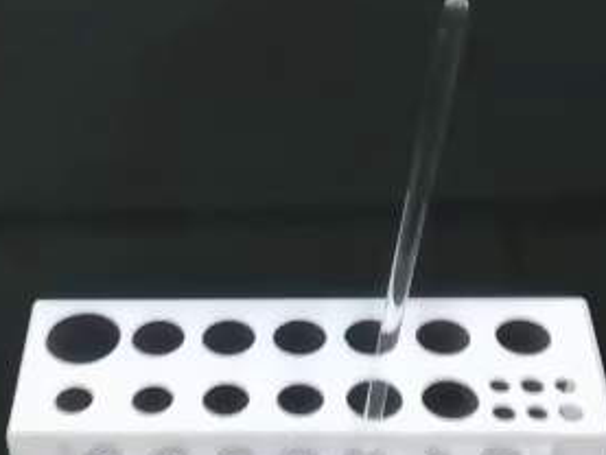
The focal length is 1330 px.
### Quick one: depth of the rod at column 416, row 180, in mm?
475 mm

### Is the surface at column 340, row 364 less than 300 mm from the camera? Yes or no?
no

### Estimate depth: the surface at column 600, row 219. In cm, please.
72.3 cm

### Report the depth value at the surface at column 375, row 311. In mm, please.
550 mm

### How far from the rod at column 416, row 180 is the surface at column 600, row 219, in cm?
27.4 cm

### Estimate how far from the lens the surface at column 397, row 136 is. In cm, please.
77.5 cm

